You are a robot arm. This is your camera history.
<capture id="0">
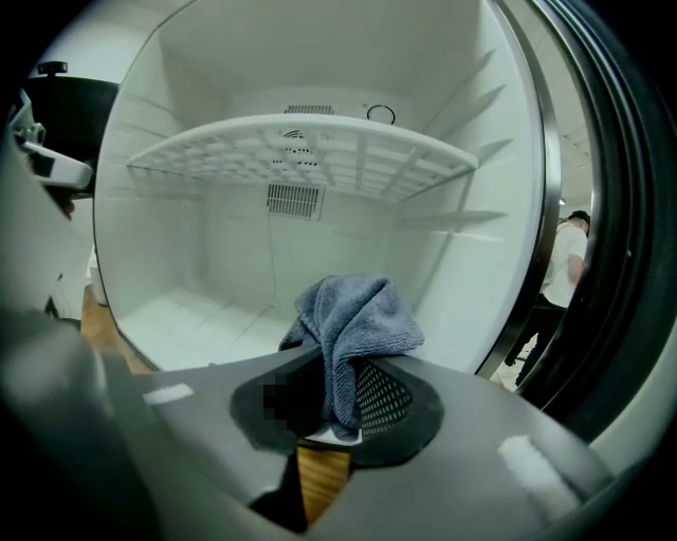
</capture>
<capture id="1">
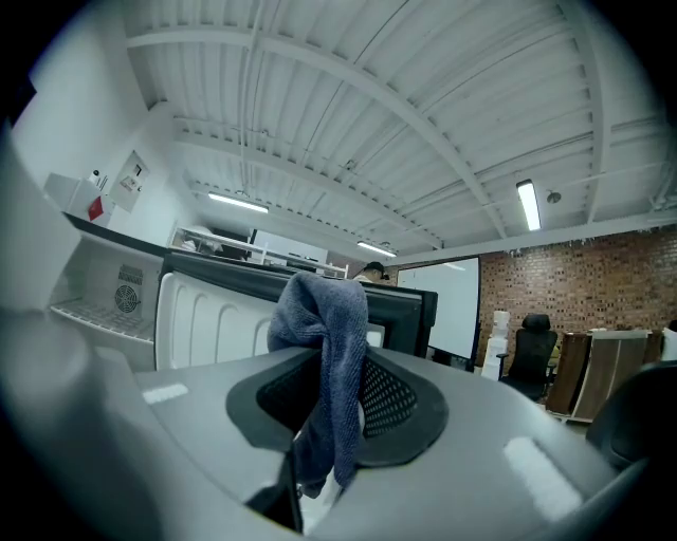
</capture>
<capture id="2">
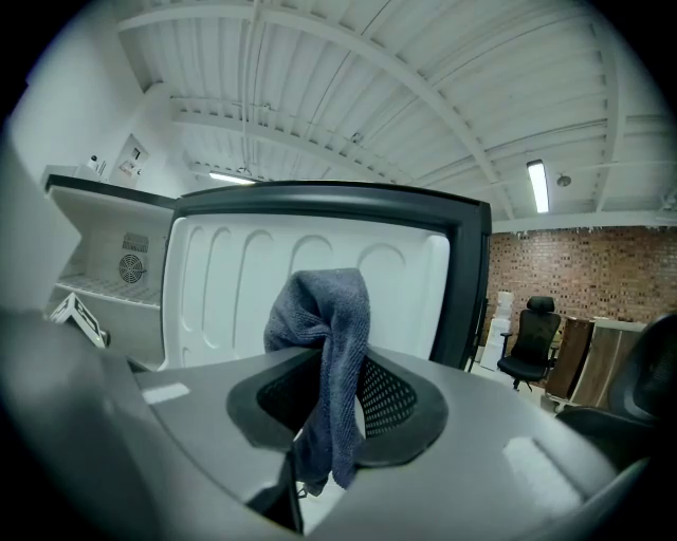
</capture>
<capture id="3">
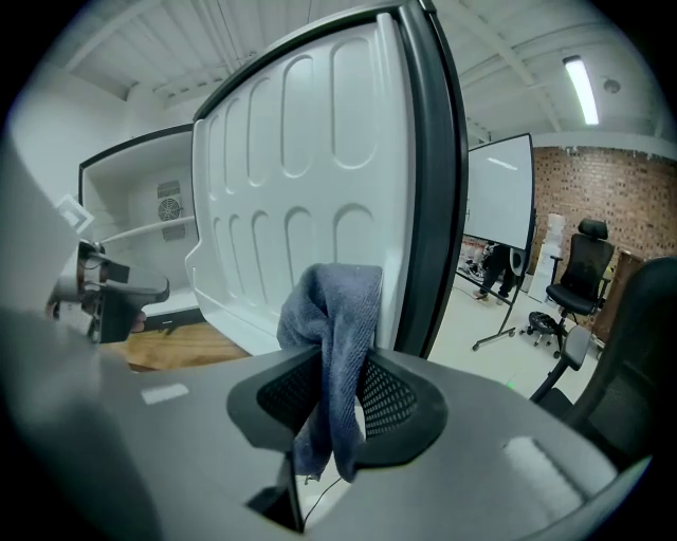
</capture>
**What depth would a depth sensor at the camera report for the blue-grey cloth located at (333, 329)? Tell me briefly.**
Looks like 3.5 inches.

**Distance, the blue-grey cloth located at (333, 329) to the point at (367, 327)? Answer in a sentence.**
I get 0.8 inches.

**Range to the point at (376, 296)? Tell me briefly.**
Estimated at 3.7 inches.

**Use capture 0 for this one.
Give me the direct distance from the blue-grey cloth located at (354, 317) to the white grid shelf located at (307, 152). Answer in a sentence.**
I'd say 5.4 inches.

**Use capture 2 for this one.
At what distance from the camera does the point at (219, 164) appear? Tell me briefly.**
95.7 inches or so.

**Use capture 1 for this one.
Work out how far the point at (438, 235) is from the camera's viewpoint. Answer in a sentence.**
It's 126.9 inches away.

